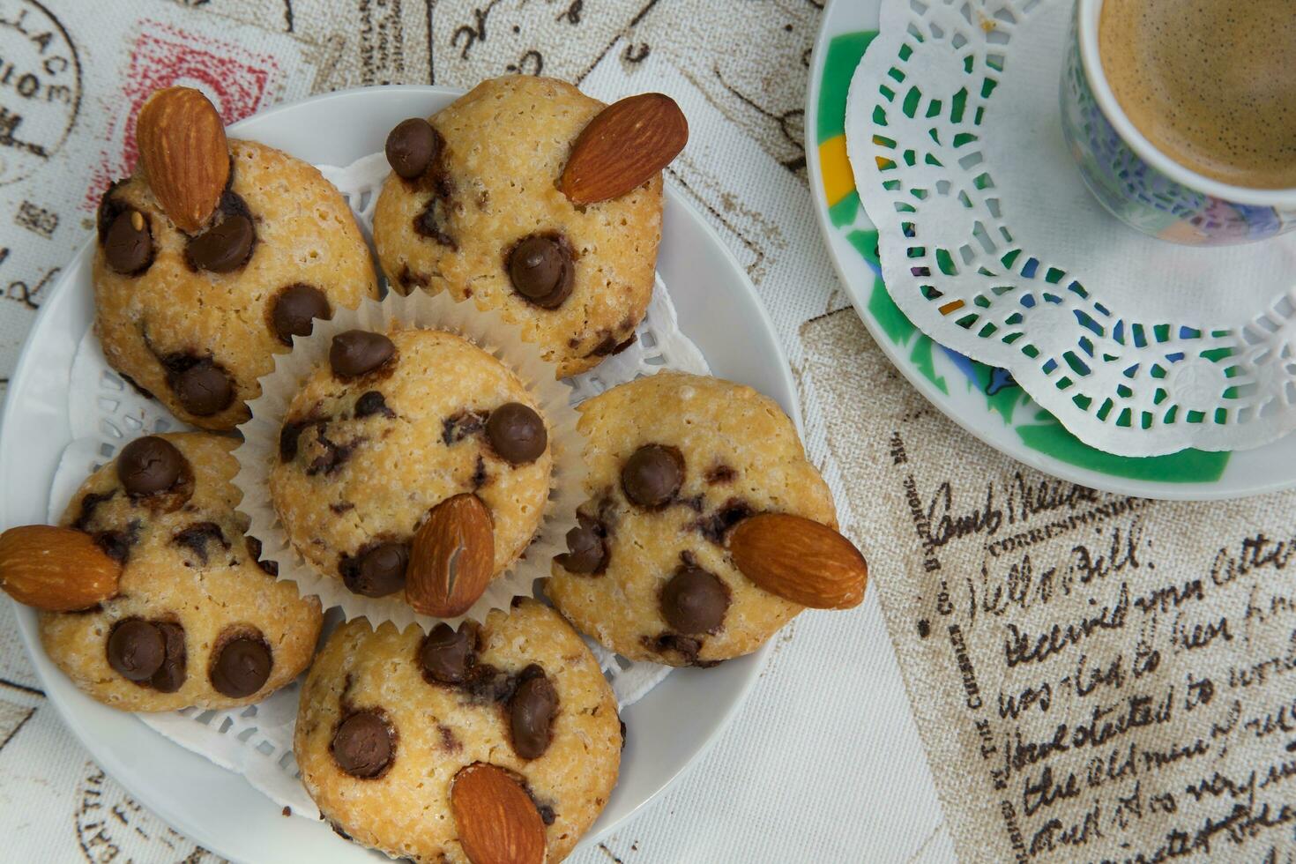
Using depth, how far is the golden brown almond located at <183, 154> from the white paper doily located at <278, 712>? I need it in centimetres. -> ~9.2 cm.
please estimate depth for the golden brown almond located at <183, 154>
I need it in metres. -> ~0.224 m.
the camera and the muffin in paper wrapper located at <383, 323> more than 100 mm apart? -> Yes.
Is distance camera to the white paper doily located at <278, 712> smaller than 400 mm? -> Yes.
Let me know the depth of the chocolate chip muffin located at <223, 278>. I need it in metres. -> ~0.229 m.
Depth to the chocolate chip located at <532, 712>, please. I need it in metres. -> ~0.228 m.
